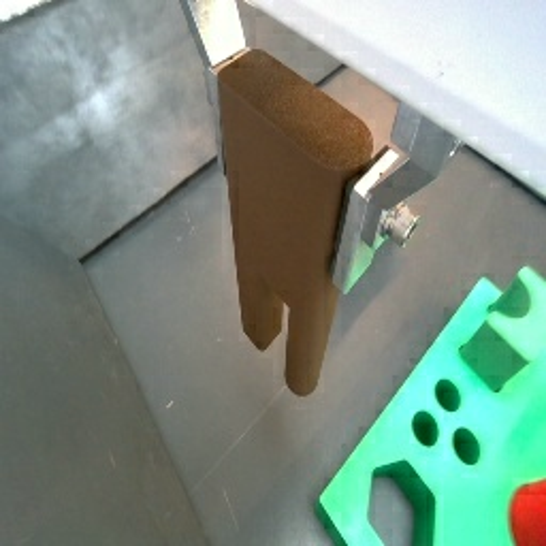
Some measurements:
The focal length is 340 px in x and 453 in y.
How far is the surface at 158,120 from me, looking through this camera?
It's about 43.8 centimetres away.
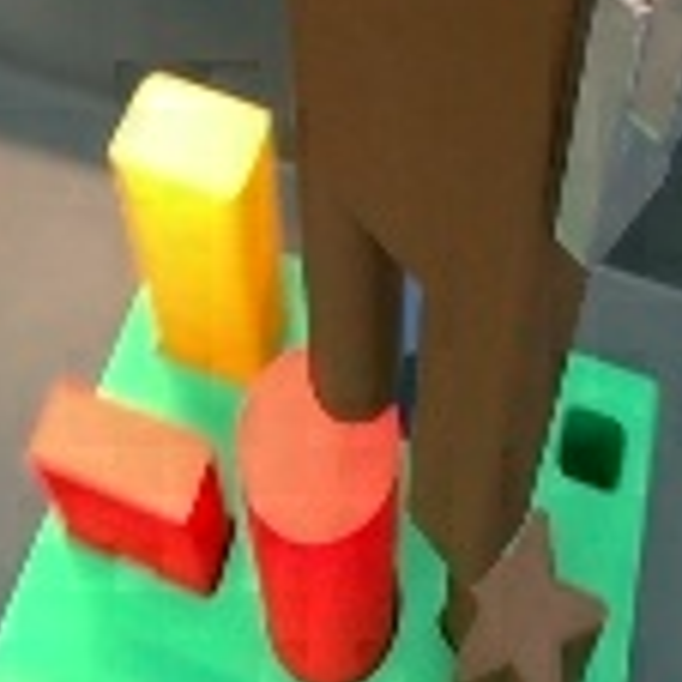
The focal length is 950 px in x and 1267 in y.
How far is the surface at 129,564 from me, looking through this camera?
It's about 38.1 centimetres away.
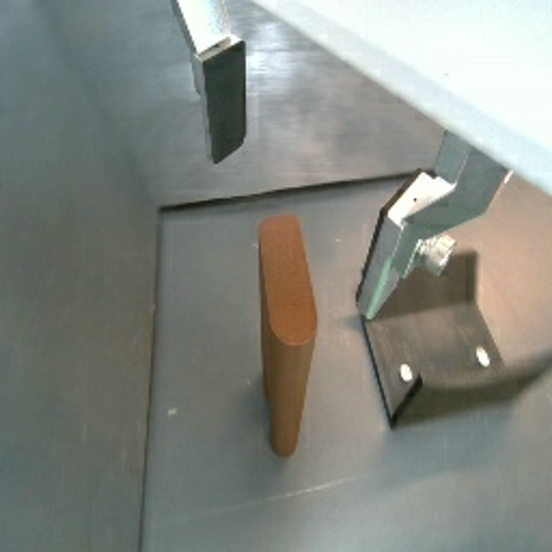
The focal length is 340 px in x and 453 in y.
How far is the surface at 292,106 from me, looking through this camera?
It's about 39.9 centimetres away.
